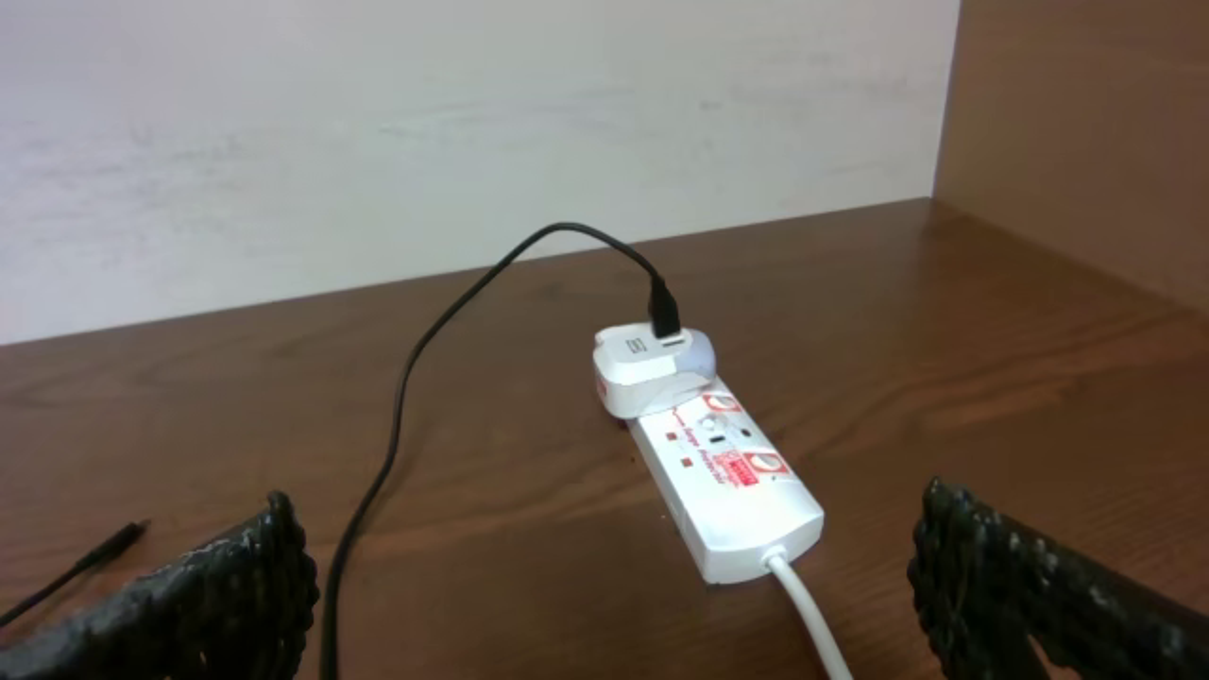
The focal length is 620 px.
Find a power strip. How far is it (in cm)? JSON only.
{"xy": [745, 509], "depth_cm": 28.6}
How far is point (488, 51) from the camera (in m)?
0.532
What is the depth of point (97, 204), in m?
0.512
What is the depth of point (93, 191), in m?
0.507
